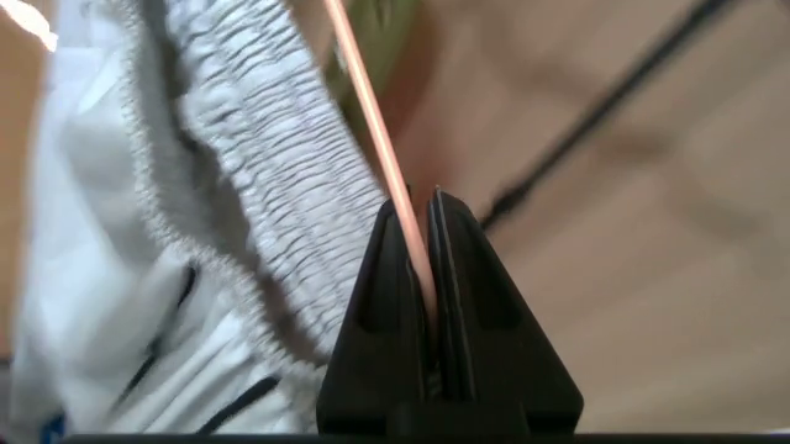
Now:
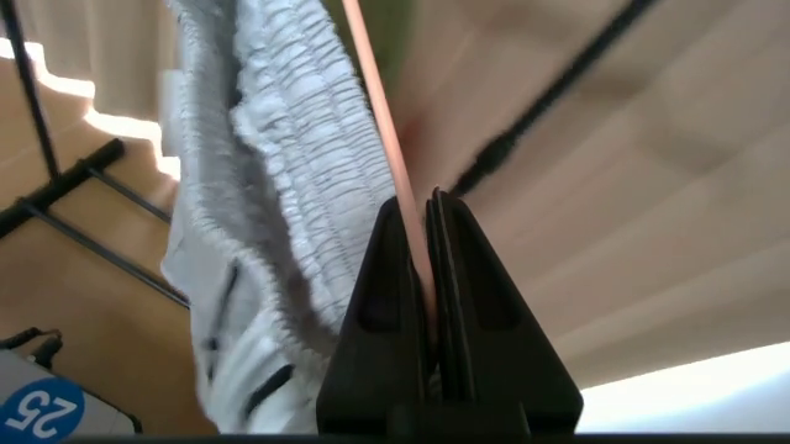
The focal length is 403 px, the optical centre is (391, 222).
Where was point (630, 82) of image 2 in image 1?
[652, 143]
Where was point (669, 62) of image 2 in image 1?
[692, 126]
